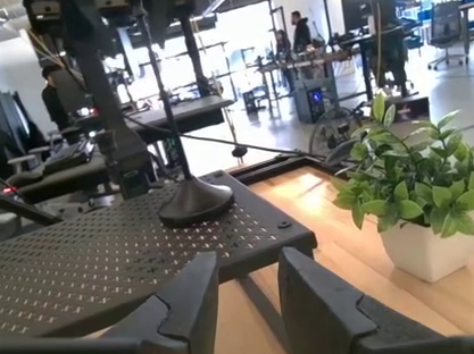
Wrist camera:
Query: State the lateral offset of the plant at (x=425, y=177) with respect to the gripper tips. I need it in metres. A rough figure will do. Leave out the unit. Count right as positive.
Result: +0.17
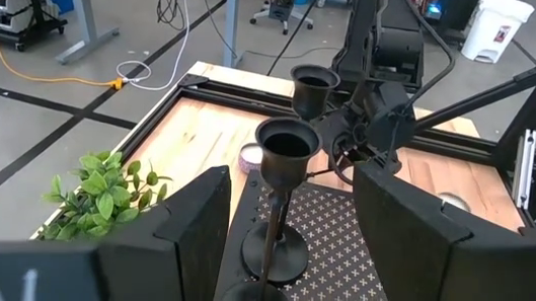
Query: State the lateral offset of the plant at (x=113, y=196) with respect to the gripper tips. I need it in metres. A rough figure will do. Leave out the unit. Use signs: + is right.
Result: -0.17
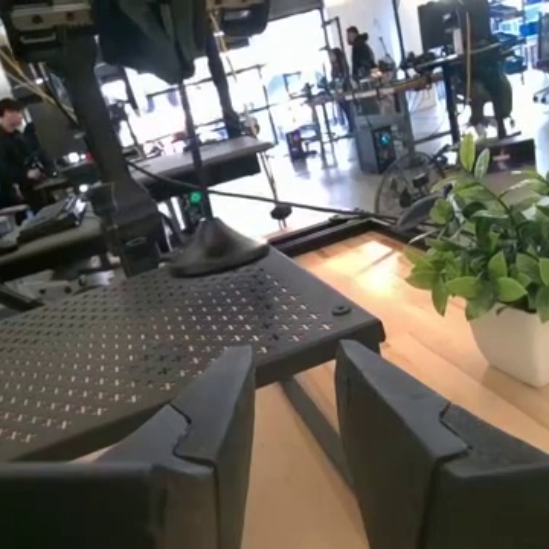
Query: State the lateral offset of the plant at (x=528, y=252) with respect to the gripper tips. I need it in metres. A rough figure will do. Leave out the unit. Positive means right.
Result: +0.17
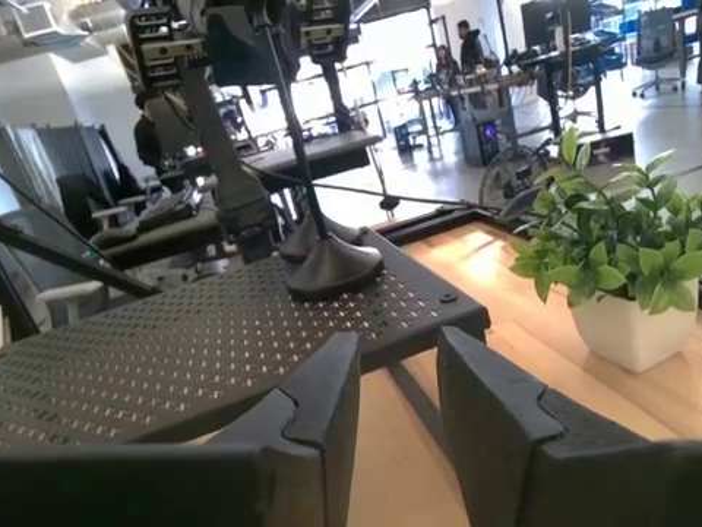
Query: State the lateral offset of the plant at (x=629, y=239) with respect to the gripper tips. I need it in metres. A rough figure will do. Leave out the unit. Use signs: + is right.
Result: +0.17
